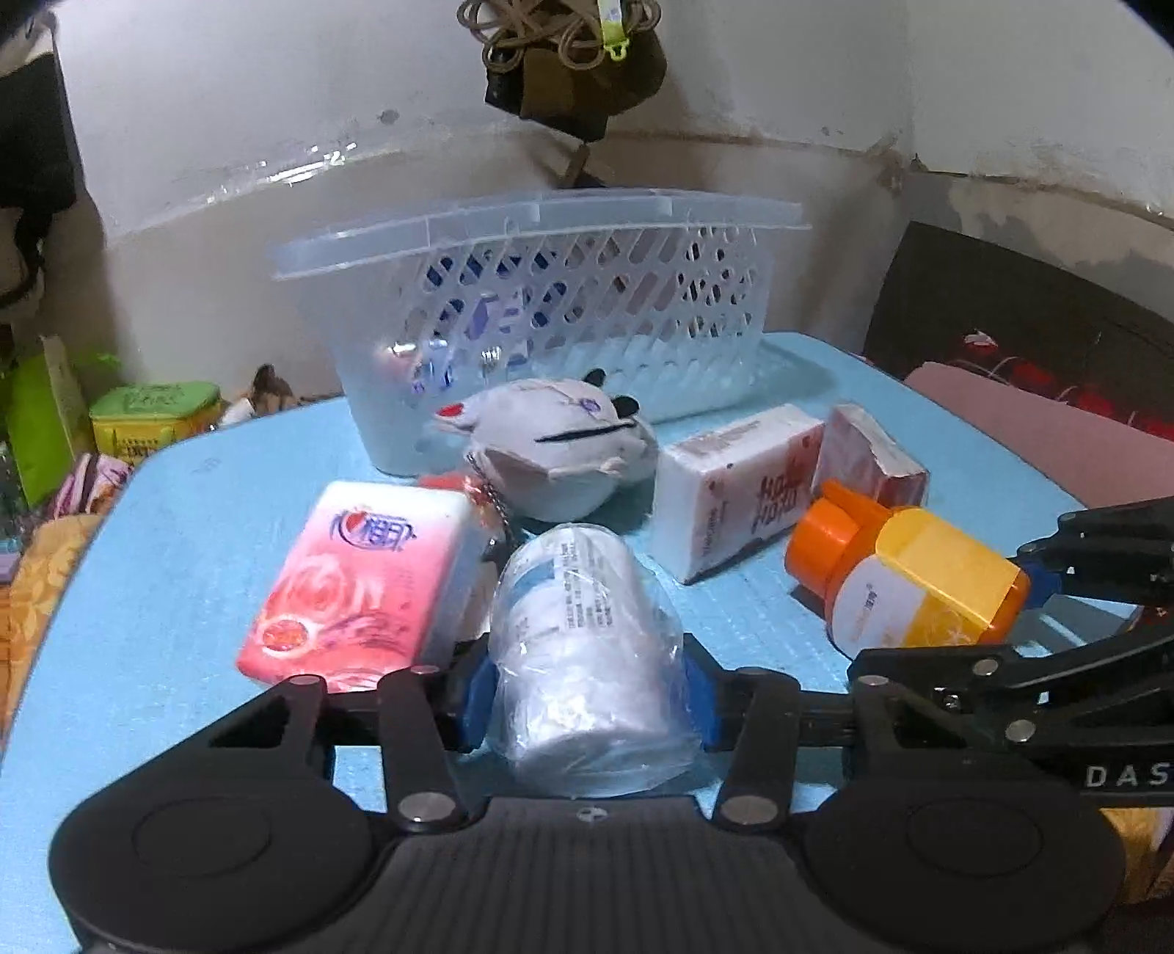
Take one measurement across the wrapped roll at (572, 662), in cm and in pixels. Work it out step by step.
Physical span ≈ 4.7 cm
Edges: (496, 674), (682, 645)
Span in pixels = √((682 − 496)² + (674 − 645)²) = 188 px
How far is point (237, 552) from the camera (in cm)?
22.6
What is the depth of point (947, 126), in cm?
81.4
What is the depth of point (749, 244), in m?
0.26
